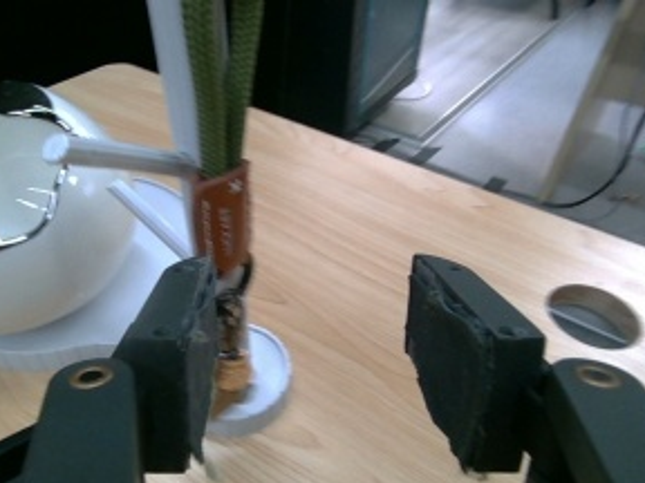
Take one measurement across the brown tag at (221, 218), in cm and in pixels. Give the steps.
Physical size ≈ 1.7 cm
Edges: (193, 220), (249, 217)
Size in the image = √((249 - 193)² + (220 - 217)²) = 56 px
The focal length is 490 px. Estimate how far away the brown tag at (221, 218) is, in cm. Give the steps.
Distance = focal length · physical size / size in the image = 490 · 1.7 / 56 = 14.9 cm
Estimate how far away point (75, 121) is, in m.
0.237
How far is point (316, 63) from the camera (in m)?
1.563
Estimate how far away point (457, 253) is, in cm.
32.3
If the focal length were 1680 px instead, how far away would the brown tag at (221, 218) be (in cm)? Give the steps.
Distance = focal length · physical size / size in the image = 1680 · 1.7 / 56 = 51.0 cm
